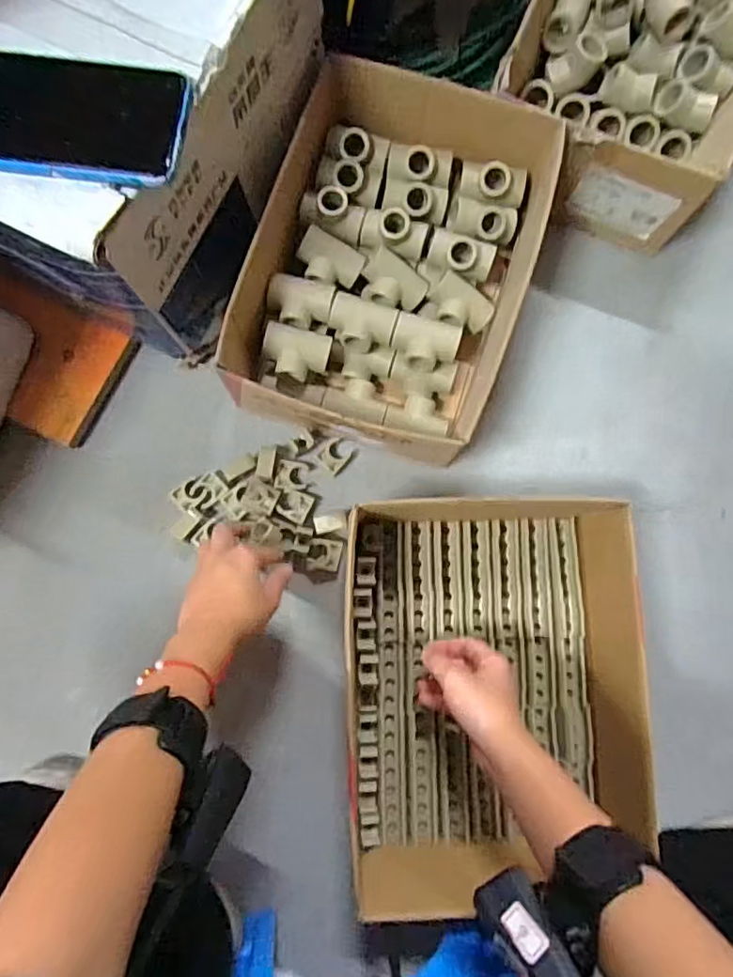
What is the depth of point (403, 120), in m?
0.485
